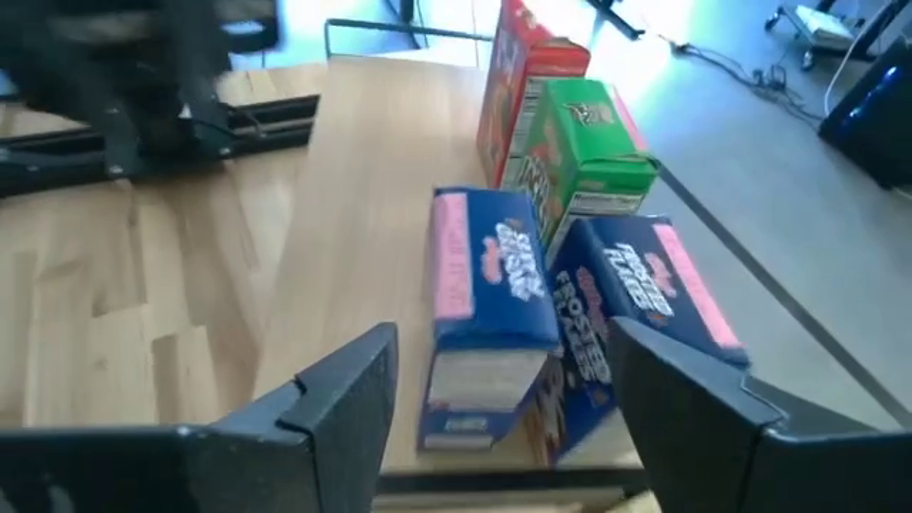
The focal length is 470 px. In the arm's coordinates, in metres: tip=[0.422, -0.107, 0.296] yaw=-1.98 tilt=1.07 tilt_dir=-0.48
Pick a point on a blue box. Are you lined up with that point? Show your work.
Blue box: pixel (495, 318)
Going straight down, the gripper lands at: (448, 499)
Offset right in the picture ≈ 0.003 m
Offset up in the picture ≈ 0.024 m
Picture right, in the arm's axes = (cos(yaw), sin(yaw)) = (cos(-1.98), sin(-1.98)) = (-0.398, -0.917)
Picture up, in the arm's axes = (-sin(yaw), cos(yaw)) = (0.917, -0.398)
Move = offset right · picture right + offset up · picture up = 0.003 · (-0.398, -0.917) + 0.024 · (0.917, -0.398) = (0.021, -0.012) m
Goal = tip + move = (0.422, -0.107) + (0.021, -0.012) = (0.443, -0.119) m
Distance to move = √(0.021² + (-0.012)²) = 0.024 m
Lined up (within 0.02 m)? 0.024 ≥ 0.02, so no
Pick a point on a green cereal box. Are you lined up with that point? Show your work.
Green cereal box: pixel (587, 171)
Going straight down, the gripper lands at: (448, 499)
Offset right in the picture ≈ 0.049 m
Offset up in the picture ≈ 0.107 m
Picture right, in the arm's axes = (cos(yaw), sin(yaw)) = (cos(-1.98), sin(-1.98)) = (-0.398, -0.917)
Picture up, in the arm's axes = (-sin(yaw), cos(yaw)) = (0.917, -0.398)
Move = offset right · picture right + offset up · picture up = 0.049 · (-0.398, -0.917) + 0.107 · (0.917, -0.398) = (0.079, -0.088) m
Goal = tip + move = (0.422, -0.107) + (0.079, -0.088) = (0.501, -0.195) m
Distance to move = √(0.079² + (-0.088)²) = 0.118 m
Lined up (within 0.02 m)? 0.118 ≥ 0.02, so no
